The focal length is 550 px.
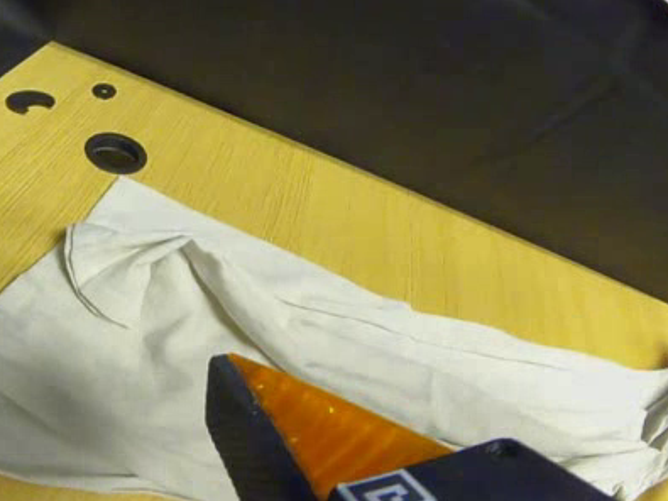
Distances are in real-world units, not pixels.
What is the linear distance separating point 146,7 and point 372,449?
0.453 m

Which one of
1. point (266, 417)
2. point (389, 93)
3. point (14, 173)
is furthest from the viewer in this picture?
point (389, 93)

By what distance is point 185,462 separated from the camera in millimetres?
278

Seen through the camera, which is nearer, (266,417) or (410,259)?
(266,417)

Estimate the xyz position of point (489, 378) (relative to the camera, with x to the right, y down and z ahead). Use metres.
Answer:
(0.137, 0.120, 0.427)

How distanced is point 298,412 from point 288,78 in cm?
40.7

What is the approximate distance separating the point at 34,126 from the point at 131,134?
89mm

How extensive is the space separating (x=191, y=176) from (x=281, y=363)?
0.209 m

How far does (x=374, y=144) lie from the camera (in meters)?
0.533

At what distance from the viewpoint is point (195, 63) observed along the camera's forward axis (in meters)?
0.474

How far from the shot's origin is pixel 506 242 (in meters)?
0.605

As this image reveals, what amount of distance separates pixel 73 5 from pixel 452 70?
36.1 centimetres

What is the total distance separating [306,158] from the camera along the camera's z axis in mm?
548

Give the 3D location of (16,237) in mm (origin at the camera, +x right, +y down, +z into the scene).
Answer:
(-208, -3, 315)

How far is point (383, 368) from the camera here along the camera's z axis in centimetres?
38.6

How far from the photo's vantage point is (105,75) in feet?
1.633

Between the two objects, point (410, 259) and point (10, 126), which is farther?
point (410, 259)

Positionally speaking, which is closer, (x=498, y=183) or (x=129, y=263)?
(x=129, y=263)

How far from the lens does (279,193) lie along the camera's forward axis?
48.7 cm

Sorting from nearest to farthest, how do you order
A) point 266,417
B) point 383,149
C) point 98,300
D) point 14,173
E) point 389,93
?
point 266,417 < point 98,300 < point 14,173 < point 389,93 < point 383,149

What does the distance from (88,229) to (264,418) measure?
23.7 centimetres

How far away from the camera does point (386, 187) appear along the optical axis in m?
0.575

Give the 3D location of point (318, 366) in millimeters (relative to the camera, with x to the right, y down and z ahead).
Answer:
(-5, 85, 352)
